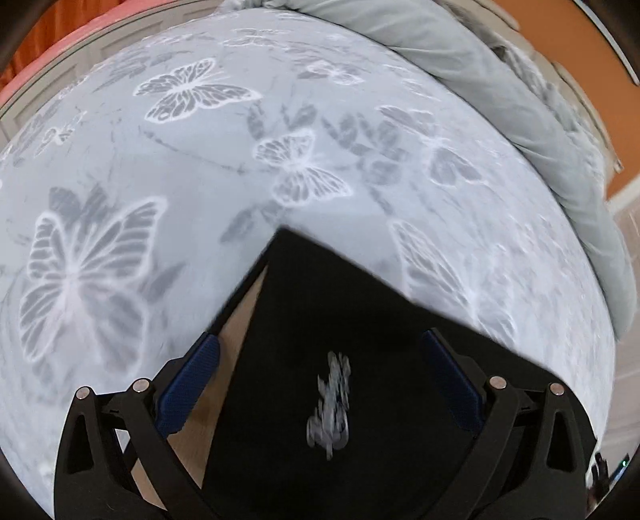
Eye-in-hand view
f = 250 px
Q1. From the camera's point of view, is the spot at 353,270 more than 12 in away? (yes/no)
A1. No.

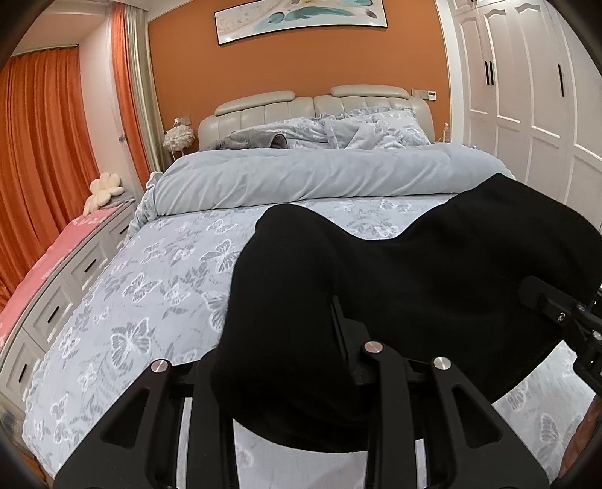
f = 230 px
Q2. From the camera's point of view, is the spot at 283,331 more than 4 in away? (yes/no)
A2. No.

